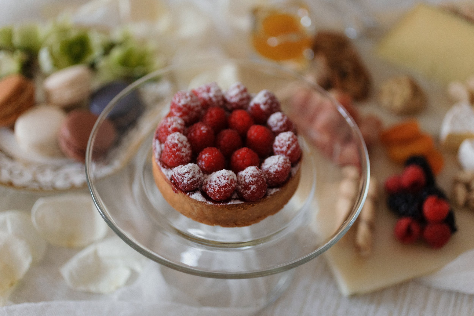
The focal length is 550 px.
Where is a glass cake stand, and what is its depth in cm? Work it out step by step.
Pixel: (224, 243)
Endpoints: (85, 169), (353, 222)
Span in pixels = √((353 − 85)² + (222 − 169)²) = 273 px
True span ≈ 18.8 cm
Distance from the camera = focal length × true span / span in pixels = 550 × 18.8 / 273 = 37.9 cm
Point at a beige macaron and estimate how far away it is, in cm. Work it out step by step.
Pixel: (40, 131)
Endpoints: (34, 154), (46, 105)
Span in pixels = √((46 − 34)² + (154 − 105)²) = 50 px
True span ≈ 4.0 cm
Distance from the camera = focal length × true span / span in pixels = 550 × 4.0 / 50 = 44.0 cm
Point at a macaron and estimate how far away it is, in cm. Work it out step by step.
Pixel: (81, 134)
Endpoints: (59, 134), (116, 136)
Span in pixels = √((116 − 59)² + (136 − 134)²) = 57 px
True span ≈ 4.5 cm
Distance from the camera = focal length × true span / span in pixels = 550 × 4.5 / 57 = 43.4 cm
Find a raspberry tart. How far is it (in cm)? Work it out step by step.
Pixel: (226, 156)
Endpoints: (155, 134), (298, 177)
Span in pixels = √((298 − 155)² + (177 − 134)²) = 149 px
True span ≈ 9.7 cm
Distance from the camera = focal length × true span / span in pixels = 550 × 9.7 / 149 = 35.8 cm
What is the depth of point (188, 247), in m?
0.361
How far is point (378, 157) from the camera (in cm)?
47.8
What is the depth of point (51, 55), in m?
0.478
